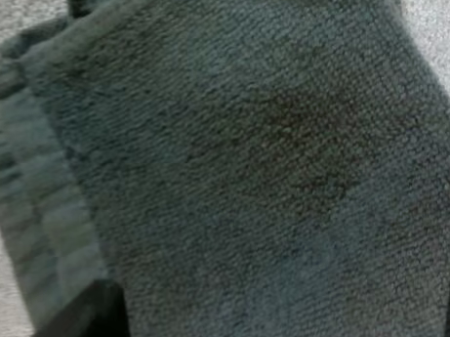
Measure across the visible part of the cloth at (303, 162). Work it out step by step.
Physical span ≈ 11.7 cm
Opposite edges: (108, 273), (439, 86)
Span in the image = √((439 - 108)² + (273 - 86)²) = 380 px
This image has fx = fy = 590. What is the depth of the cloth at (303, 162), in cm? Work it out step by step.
Distance = focal length · physical span / span in the image = 590 · 11.7 / 380 = 18.2 cm
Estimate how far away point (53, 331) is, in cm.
9.8
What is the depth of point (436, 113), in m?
0.181
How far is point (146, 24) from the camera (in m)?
0.182
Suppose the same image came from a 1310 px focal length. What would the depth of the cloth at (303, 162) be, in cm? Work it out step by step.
Distance = focal length · physical span / span in the image = 1310 · 11.7 / 380 = 40.3 cm
